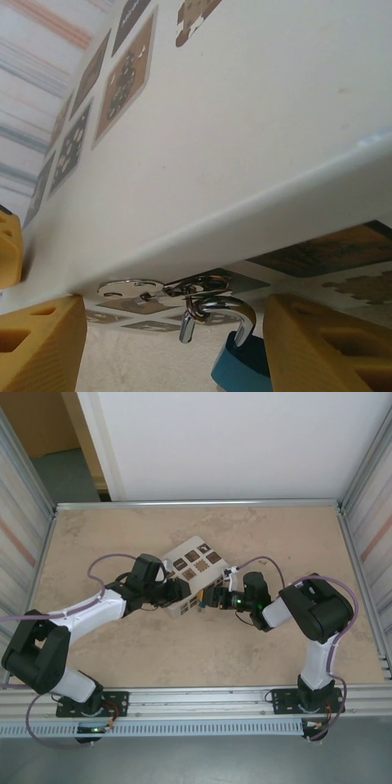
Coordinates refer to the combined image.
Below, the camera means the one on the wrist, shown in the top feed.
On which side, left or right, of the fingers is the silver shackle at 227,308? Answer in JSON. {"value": "right"}
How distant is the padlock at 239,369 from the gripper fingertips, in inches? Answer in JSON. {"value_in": 1.2}
